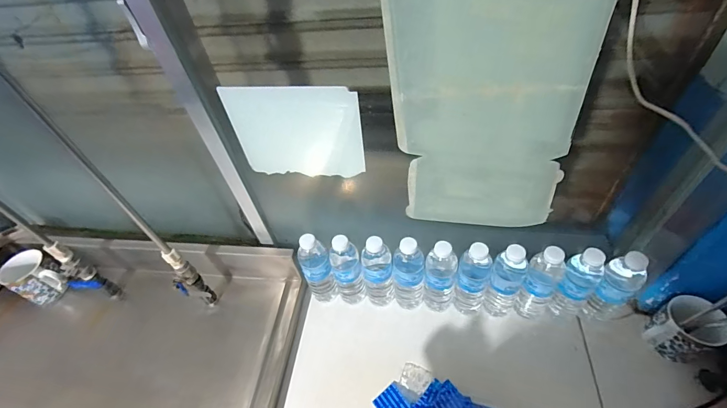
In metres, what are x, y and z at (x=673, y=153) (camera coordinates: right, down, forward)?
(0.531, -0.087, 0.608)

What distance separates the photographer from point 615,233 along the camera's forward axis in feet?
2.653

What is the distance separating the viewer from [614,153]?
2.643 feet

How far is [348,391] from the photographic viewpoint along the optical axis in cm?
67.8

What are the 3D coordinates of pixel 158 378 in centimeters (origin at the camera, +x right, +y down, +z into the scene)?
(-40.6, 34.6, 70.3)

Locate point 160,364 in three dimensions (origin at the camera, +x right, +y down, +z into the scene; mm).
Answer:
(-410, 326, 718)

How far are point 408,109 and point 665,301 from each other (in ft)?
2.024

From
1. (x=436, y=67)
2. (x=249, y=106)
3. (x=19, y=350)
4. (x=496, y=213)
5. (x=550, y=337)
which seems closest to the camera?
(x=436, y=67)

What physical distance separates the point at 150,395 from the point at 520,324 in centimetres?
74.3

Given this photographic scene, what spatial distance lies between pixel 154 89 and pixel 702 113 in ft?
3.374

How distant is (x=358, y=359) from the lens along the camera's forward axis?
71.8 centimetres

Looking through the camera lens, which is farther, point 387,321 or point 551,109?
point 387,321

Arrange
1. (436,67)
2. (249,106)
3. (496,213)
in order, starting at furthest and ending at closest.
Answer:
(496,213) > (249,106) > (436,67)

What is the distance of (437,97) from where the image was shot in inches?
18.13

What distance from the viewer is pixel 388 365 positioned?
27.60 inches

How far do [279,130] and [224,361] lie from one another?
0.480 meters

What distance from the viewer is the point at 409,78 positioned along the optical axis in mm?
446

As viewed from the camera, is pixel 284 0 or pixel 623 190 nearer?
pixel 284 0

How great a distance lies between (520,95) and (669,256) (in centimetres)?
45.3

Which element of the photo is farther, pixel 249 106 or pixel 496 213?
pixel 496 213

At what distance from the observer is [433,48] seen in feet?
1.380

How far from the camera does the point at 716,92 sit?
535mm

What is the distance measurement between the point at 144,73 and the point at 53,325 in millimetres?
601
